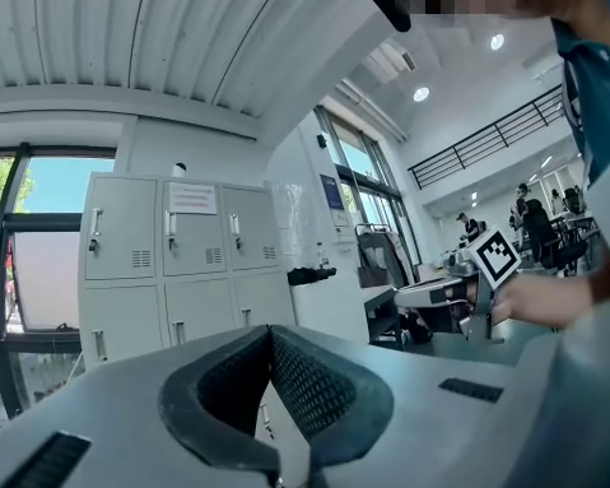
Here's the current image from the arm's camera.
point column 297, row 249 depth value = 49 inches
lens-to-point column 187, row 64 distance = 38 inches
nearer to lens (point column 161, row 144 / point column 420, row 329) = point column 161, row 144
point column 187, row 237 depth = 28 inches
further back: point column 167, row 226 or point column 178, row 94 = point column 178, row 94
